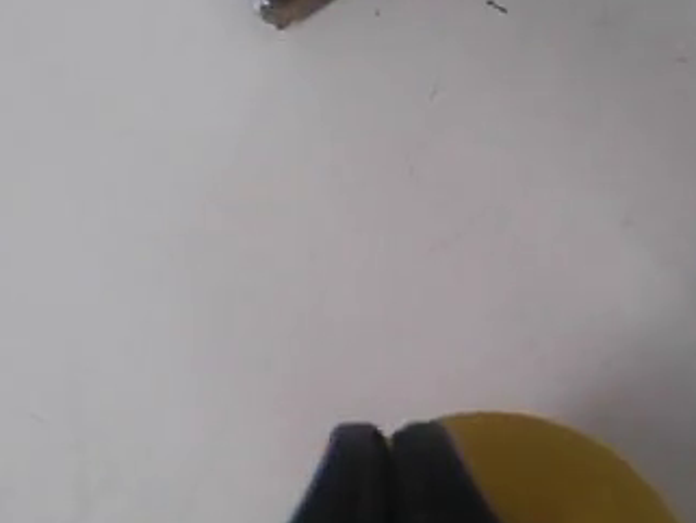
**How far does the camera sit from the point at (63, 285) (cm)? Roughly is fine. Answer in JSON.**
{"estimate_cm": 23}

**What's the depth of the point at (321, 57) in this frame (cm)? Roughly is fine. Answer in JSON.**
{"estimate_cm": 24}

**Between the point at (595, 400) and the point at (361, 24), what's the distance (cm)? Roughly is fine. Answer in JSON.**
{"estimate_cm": 10}

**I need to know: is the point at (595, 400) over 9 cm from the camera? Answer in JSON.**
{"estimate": true}

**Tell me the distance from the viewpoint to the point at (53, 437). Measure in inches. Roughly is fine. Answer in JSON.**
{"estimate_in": 9}

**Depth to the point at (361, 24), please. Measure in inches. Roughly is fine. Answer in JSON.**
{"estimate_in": 9}

